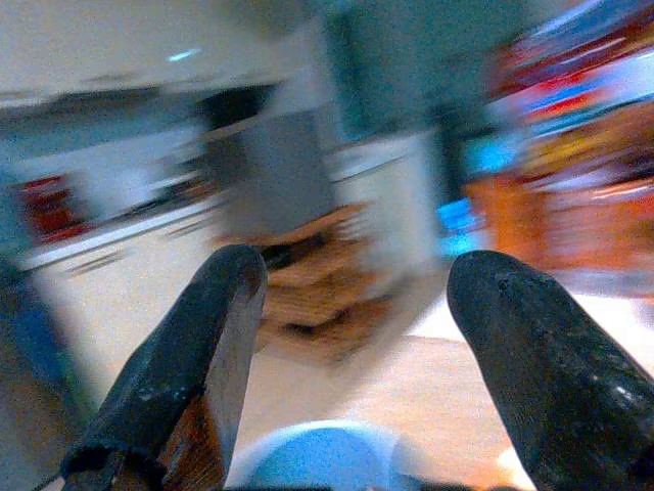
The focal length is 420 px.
Less than 0.2 meters between the lens and the spot at <568, 167>?
Answer:
No
Check which of the spot at <245, 363> and the spot at <565, 141> is farther from the camera.
Answer:
Between the spot at <245, 363> and the spot at <565, 141>, the greater distance from the camera belongs to the spot at <565, 141>.
distance from camera to the spot at <532, 376>? Roughly is fine.
Answer:
The z-distance from the camera to the spot at <532, 376> is 0.07 meters.
Depth estimate for the spot at <564, 179>, please. Roughly is fine.
Answer:
The spot at <564, 179> lies at roughly 0.40 meters from the camera.
How far would I have to move to get from the spot at <565, 141> to the spot at <532, 376> in a straight line? Roughly is fine.
Answer:
The spot at <565, 141> and the spot at <532, 376> are 0.40 meters apart.
What's the depth to the spot at <486, 313>? Roughly is fine.
Answer:
The distance between the lens and the spot at <486, 313> is 0.08 meters.
